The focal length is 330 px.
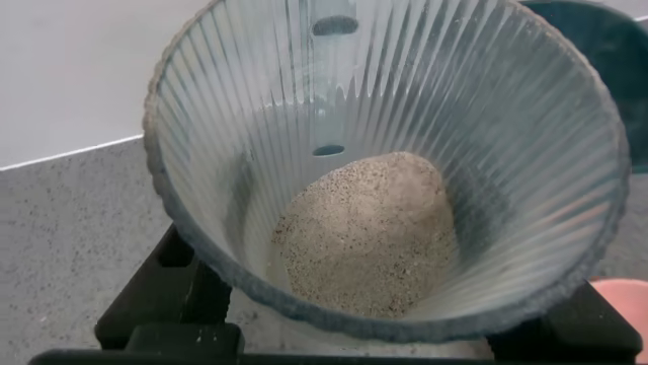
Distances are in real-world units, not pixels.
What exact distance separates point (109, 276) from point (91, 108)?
176 millimetres

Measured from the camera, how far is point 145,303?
0.068 meters

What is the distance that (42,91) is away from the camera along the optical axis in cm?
31.4

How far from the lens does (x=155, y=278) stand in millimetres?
74

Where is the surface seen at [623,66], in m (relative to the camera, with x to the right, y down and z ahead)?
(0.301, -0.113, 0.319)

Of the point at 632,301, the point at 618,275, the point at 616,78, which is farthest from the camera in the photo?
the point at 616,78

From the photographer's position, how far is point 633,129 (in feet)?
0.996

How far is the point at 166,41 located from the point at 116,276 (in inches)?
8.87

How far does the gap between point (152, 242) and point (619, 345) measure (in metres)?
0.339

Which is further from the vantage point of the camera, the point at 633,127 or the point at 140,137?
the point at 140,137

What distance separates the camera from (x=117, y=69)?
1.039ft

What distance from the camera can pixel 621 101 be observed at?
12.59 inches

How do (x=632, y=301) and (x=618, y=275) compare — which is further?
(x=618, y=275)

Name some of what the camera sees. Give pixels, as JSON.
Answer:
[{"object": "powder", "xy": [366, 233]}]

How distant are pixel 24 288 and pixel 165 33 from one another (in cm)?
27.1

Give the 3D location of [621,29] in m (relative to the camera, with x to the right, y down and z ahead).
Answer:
(0.295, -0.147, 0.315)

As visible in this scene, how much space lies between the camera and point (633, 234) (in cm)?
29.0

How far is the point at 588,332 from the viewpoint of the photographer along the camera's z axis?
6.4 centimetres
